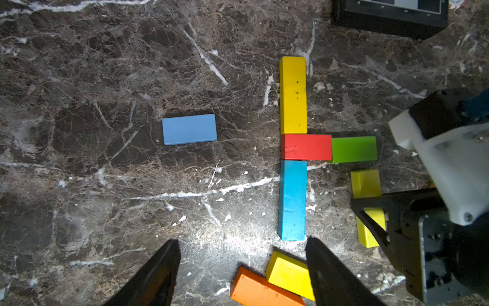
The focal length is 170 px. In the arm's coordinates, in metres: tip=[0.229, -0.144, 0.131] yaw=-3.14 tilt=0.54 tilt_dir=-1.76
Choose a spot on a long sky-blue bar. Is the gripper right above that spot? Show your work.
Long sky-blue bar: at (293, 200)
Going straight down, the gripper lands at: (229, 198)
Offset right in the image: about 0.075 m
Offset up in the image: about -0.001 m
Image right, in the arm's axes = (cos(yaw), sin(yaw)) = (cos(-3.14), sin(-3.14)) = (-1.000, -0.002)
Image up, in the arm's axes = (-sin(yaw), cos(yaw)) = (0.002, -1.000)
Move = offset right * image right + offset up * image up = 0.075 * (-1.000, -0.002) + (-0.001) * (0.002, -1.000) = (-0.075, 0.001) m
New position = tip + move = (0.229, -0.144) + (-0.075, 0.001) = (0.154, -0.143) m
Distance to move = sqrt((-0.075)^2 + 0.001^2) = 0.075 m
Lined up (within 0.02 m)? 0.075 >= 0.02, so no
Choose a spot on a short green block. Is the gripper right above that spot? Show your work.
Short green block: at (354, 149)
Going straight down, the gripper lands at: (229, 198)
Offset right in the image: about 0.155 m
Offset up in the image: about 0.057 m
Image right, in the arm's axes = (cos(yaw), sin(yaw)) = (cos(-3.14), sin(-3.14)) = (-1.000, -0.002)
Image up, in the arm's axes = (-sin(yaw), cos(yaw)) = (0.002, -1.000)
Move = offset right * image right + offset up * image up = 0.155 * (-1.000, -0.002) + 0.057 * (0.002, -1.000) = (-0.155, -0.057) m
New position = tip + move = (0.229, -0.144) + (-0.155, -0.057) = (0.074, -0.201) m
Distance to move = sqrt((-0.155)^2 + (-0.057)^2) = 0.165 m
Lined up (within 0.02 m)? 0.165 >= 0.02, so no
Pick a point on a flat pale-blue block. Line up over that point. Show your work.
Flat pale-blue block: at (190, 129)
Going straight down, the gripper lands at: (229, 198)
Offset right in the image: about -0.047 m
Offset up in the image: about 0.078 m
Image right, in the arm's axes = (cos(yaw), sin(yaw)) = (cos(-3.14), sin(-3.14)) = (-1.000, -0.002)
Image up, in the arm's axes = (-sin(yaw), cos(yaw)) = (0.002, -1.000)
Move = offset right * image right + offset up * image up = -0.047 * (-1.000, -0.002) + 0.078 * (0.002, -1.000) = (0.047, -0.078) m
New position = tip + move = (0.229, -0.144) + (0.047, -0.078) = (0.276, -0.222) m
Distance to move = sqrt(0.047^2 + (-0.078)^2) = 0.091 m
Lined up before moving (within 0.02 m)? 0.091 >= 0.02, so no
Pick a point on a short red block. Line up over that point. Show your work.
Short red block: at (307, 147)
Going straight down, the gripper lands at: (229, 198)
Offset right in the image: about 0.093 m
Offset up in the image: about 0.059 m
Image right, in the arm's axes = (cos(yaw), sin(yaw)) = (cos(-3.14), sin(-3.14)) = (-1.000, -0.002)
Image up, in the arm's axes = (-sin(yaw), cos(yaw)) = (0.002, -1.000)
Move = offset right * image right + offset up * image up = 0.093 * (-1.000, -0.002) + 0.059 * (0.002, -1.000) = (-0.093, -0.059) m
New position = tip + move = (0.229, -0.144) + (-0.093, -0.059) = (0.136, -0.203) m
Distance to move = sqrt((-0.093)^2 + (-0.059)^2) = 0.110 m
Lined up before moving (within 0.02 m)? 0.110 >= 0.02, so no
